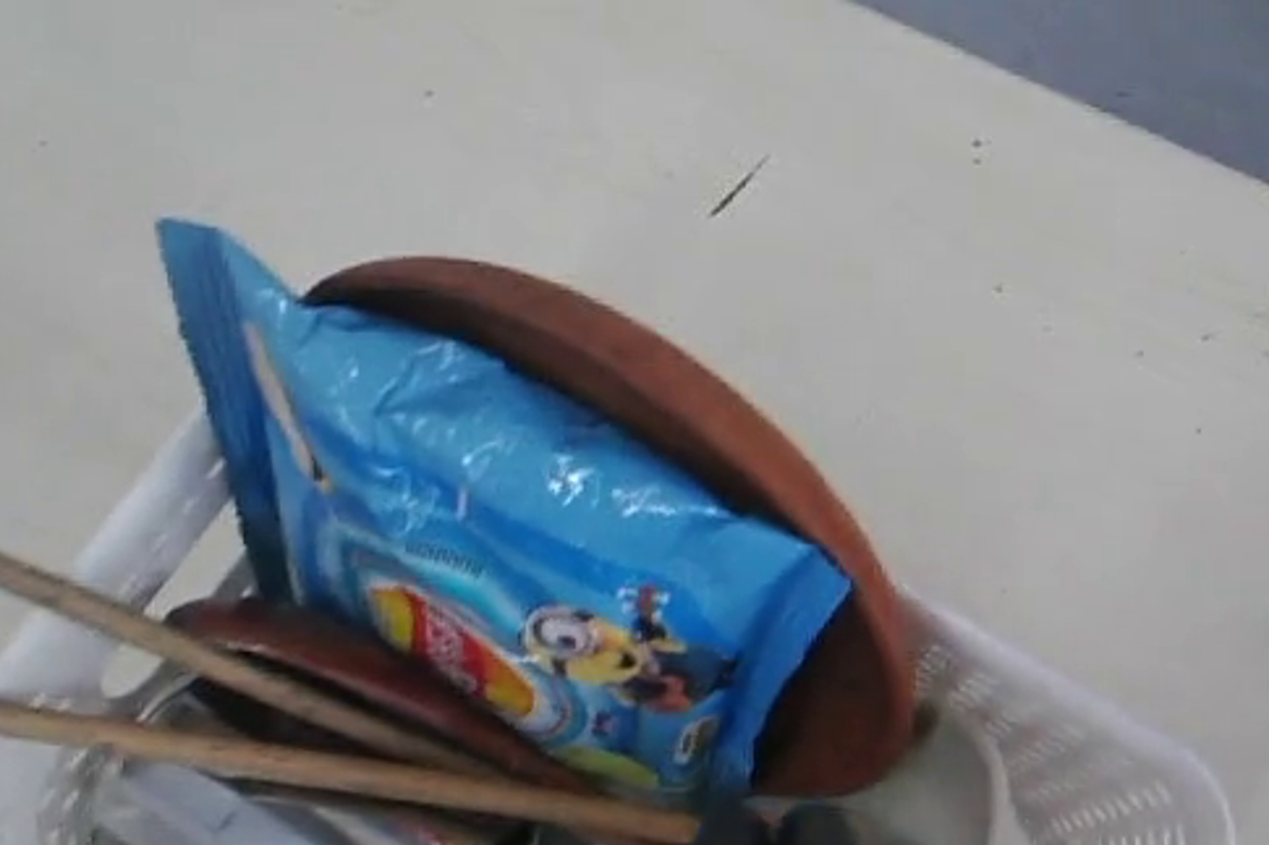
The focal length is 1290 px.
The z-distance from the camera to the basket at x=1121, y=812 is 0.260 meters.
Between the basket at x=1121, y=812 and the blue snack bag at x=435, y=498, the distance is 0.147 meters.
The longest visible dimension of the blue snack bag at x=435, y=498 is 0.125 meters.
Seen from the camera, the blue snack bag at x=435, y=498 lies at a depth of 0.227 meters.
